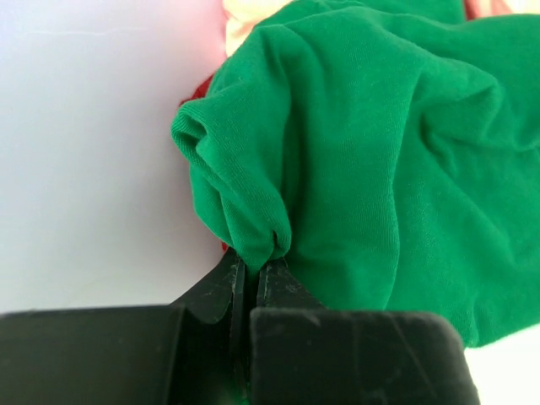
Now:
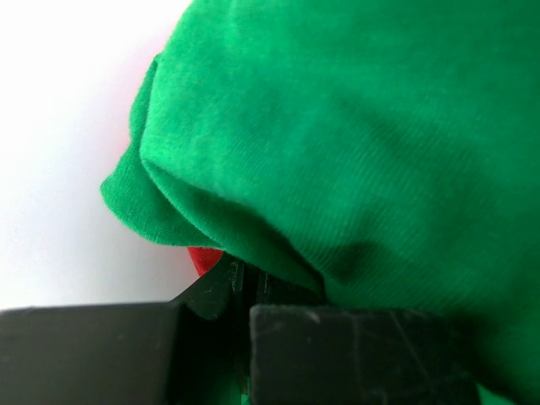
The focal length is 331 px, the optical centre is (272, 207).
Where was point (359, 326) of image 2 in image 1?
on the gripper
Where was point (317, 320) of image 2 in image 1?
on the gripper
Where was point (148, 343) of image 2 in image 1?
on the gripper
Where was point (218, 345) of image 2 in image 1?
on the gripper
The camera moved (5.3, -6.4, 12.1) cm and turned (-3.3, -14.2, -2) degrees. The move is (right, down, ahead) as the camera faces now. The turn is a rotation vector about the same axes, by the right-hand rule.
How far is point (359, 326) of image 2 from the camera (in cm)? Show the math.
In image 1: it moves with the camera, so can't triangulate
Depth by eye: about 3.2 cm
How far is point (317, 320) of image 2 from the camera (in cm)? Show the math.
In image 1: it moves with the camera, so can't triangulate
Depth by eye: about 3.2 cm
